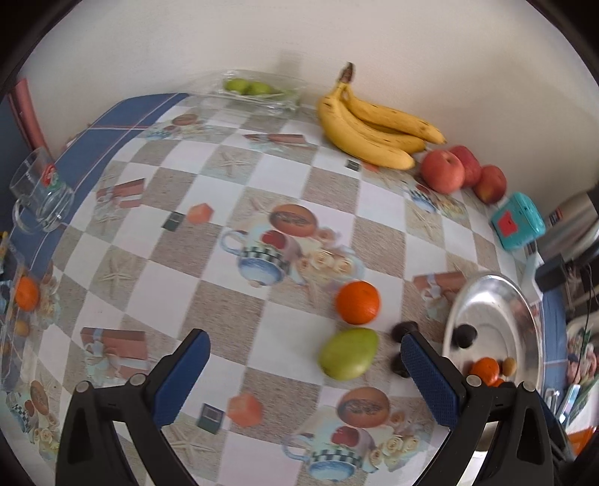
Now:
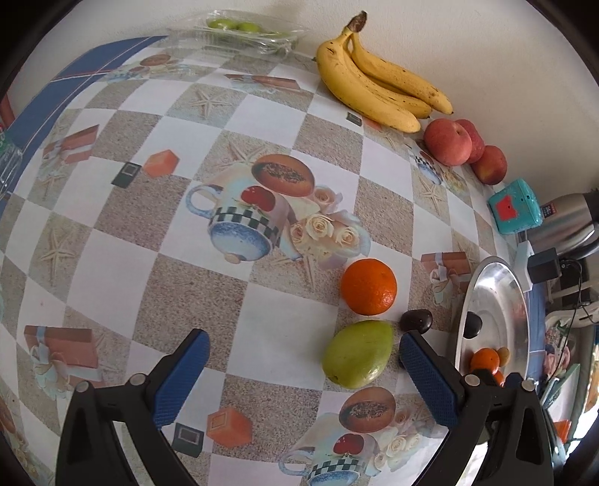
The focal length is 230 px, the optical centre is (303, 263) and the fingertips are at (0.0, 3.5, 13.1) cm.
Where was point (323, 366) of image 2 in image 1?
[320, 364]
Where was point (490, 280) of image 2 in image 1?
[490, 294]
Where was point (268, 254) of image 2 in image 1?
[281, 281]
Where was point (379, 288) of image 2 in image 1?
[361, 301]
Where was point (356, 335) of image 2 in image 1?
[343, 337]
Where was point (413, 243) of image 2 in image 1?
[405, 267]
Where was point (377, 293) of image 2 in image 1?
[361, 306]
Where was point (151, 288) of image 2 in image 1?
[194, 303]
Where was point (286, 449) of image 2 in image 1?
[290, 433]
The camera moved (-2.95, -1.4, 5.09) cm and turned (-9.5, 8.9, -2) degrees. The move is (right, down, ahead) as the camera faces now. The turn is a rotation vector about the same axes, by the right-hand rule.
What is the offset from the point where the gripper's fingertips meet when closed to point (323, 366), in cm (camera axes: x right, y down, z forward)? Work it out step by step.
In image 1: (320, 364)
Lens distortion: small
With the camera's turn undone = (320, 364) rotated by (9.5, -8.9, 2) degrees = (281, 321)
Shift in y = 321 − 366 = -45 px
Pixels from centre = 321 − 263 = 58 px
Depth = (focal length × move down − pixels from centre × move ahead) ÷ shift = (230 × (-1.4) − 58 × 5.09) ÷ (-45) = (-322 − 295.22) ÷ (-45) = -617.22 ÷ (-45) = 13.7 cm
Right of the camera ≈ 1.3 cm
Down from the camera ≈ 6.6 cm
From the fingertips = (right, down, depth) − fingertips = (1.3, 6.6, 13.7) − (0.0, 3.5, 13.1) = (1.3, 3.1, 0.6) cm
Would the fingertips close on that exact spot? no
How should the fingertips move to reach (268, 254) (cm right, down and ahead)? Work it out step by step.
In image 1: (281, 281)
Lens distortion: small
With the camera's turn undone = (281, 281) rotated by (9.5, -8.9, 2) degrees = (244, 241)
Shift in x = 244 − 268 = -24 px
Pixels from centre = 244 − 303 = -59 px
Depth = (focal length × move right − pixels from centre × move ahead) ÷ shift = (230 × (-2.95) − (-59) × 5.09) ÷ (-24) = (-678.5 − (-300.31)) ÷ (-24) = -378.19 ÷ (-24) = 15.8 cm
Right of the camera = (x − centre x) × depth ÷ focal length = (268 − 303) × 15.8 ÷ 230 = -2.4 cm
Down from the camera = (y − centre y) × depth ÷ focal length = (254 − 263) × 15.8 ÷ 230 = -0.6 cm
From the fingertips = (right, down, depth) − fingertips = (-2.4, -0.6, 15.8) − (0.0, 3.5, 13.1) = (-2.4, -4.1, 2.7) cm
Would the fingertips close on that exact spot? no
